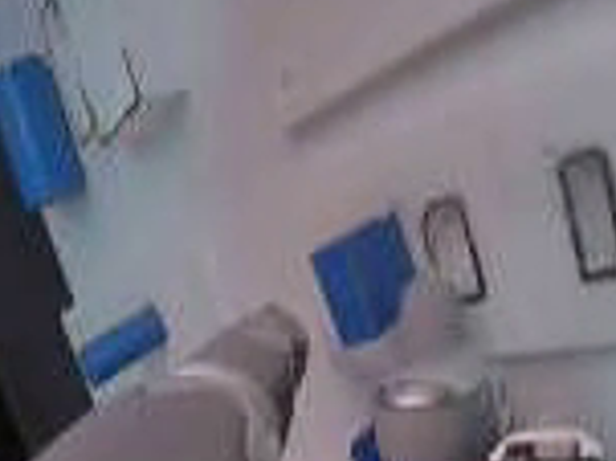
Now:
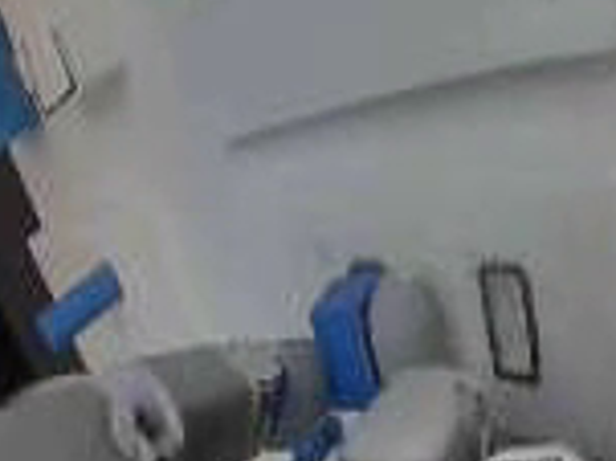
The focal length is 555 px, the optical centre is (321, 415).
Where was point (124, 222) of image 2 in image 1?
[169, 262]
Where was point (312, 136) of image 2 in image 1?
[380, 99]
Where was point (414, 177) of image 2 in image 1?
[485, 100]
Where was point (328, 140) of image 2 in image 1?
[397, 97]
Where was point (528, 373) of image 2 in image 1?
[614, 266]
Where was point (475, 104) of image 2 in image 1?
[537, 23]
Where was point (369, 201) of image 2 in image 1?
[441, 139]
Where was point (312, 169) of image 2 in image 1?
[380, 130]
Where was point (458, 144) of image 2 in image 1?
[525, 62]
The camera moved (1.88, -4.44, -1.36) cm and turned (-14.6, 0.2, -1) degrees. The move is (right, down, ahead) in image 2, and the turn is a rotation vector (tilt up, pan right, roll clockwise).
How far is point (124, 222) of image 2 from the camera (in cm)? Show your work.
In image 1: (169, 262)
Lens distortion: too large to triangulate
Depth ≈ 22.0 cm
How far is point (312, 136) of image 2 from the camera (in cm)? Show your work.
In image 1: (380, 99)
Lens distortion: too large to triangulate
Depth ≈ 13.0 cm
